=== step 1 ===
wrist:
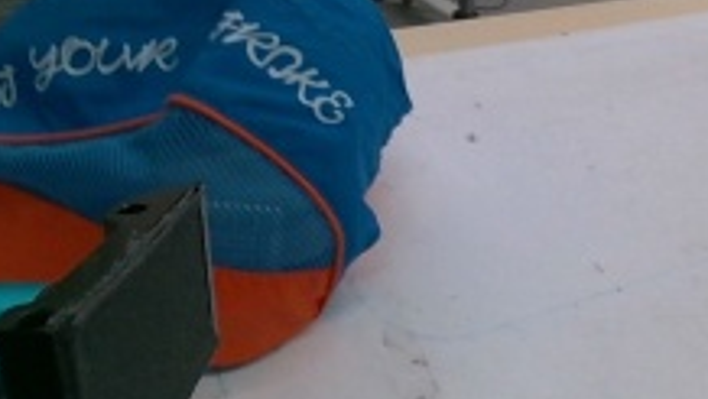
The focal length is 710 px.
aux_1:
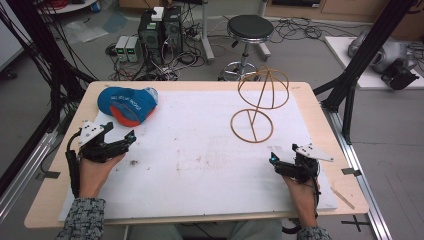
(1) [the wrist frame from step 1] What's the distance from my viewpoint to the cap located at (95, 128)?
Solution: 8.7 inches.
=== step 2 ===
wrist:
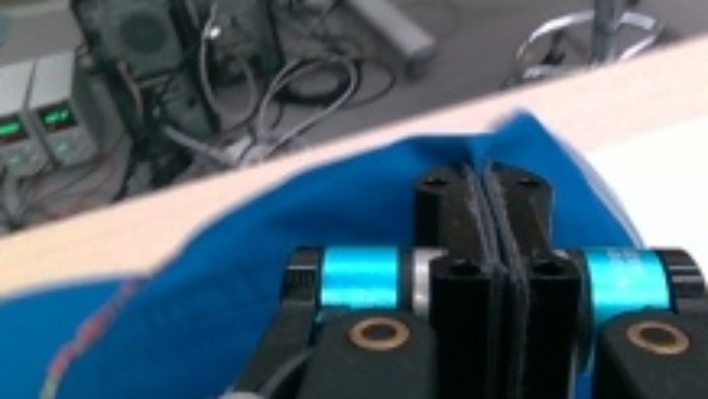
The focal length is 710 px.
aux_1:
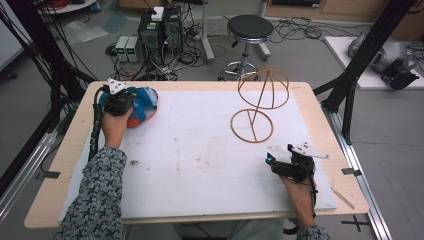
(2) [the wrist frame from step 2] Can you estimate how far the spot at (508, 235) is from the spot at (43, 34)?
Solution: 83.3 inches.
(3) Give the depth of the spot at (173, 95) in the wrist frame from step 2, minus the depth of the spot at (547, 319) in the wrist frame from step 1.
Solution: 44.1 inches.
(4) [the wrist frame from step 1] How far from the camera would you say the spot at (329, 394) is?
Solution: 8.7 inches.
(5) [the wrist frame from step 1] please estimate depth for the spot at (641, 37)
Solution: 17.3 inches.
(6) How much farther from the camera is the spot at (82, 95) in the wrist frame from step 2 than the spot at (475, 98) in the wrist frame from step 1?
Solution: 42.5 inches.
